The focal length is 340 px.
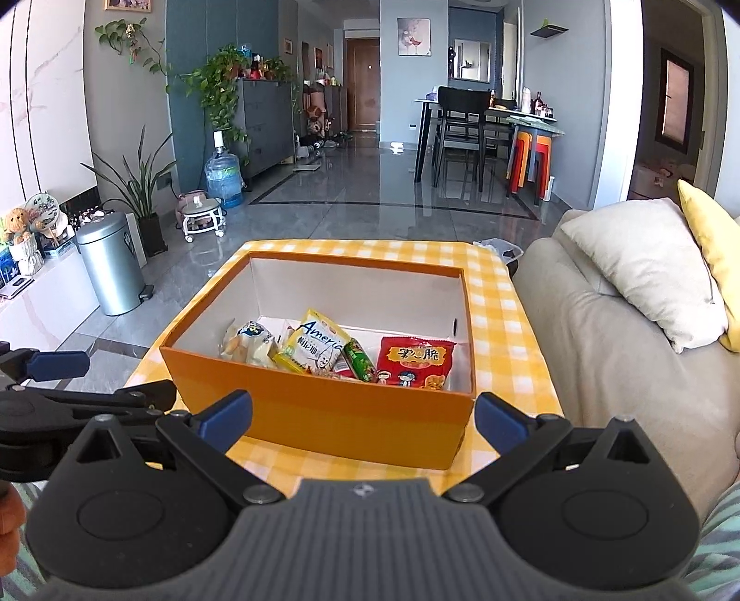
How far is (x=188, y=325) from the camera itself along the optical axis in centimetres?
33.9

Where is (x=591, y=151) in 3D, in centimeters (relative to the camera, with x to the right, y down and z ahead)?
(153.2, -109.5, 180.7)

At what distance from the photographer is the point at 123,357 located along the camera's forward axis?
39.70 inches

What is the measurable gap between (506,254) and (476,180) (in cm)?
209.7

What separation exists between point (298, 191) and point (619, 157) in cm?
238.0

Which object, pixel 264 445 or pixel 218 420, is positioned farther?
pixel 264 445

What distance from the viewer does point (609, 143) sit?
5.222 ft

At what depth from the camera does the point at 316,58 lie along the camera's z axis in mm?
4124

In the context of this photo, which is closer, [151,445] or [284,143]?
[151,445]

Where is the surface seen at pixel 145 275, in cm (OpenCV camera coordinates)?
(-111.7, -18.5, 150.1)

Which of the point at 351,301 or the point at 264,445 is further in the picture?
the point at 351,301

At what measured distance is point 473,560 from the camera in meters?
0.04

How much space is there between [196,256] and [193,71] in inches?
56.30

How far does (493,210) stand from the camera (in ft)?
7.51

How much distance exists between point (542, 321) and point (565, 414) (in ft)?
0.82

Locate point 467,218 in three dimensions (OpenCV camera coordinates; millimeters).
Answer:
(652, -601, 2116)

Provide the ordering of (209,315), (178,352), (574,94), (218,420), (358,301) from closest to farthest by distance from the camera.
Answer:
(218,420) → (178,352) → (209,315) → (358,301) → (574,94)

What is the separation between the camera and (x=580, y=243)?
64.1 cm

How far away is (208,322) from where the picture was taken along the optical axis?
378mm

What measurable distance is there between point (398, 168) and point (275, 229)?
1.87 metres

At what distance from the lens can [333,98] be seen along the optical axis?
4.66 meters

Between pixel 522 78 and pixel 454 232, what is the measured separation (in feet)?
8.79

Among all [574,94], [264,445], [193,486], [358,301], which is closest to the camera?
[193,486]
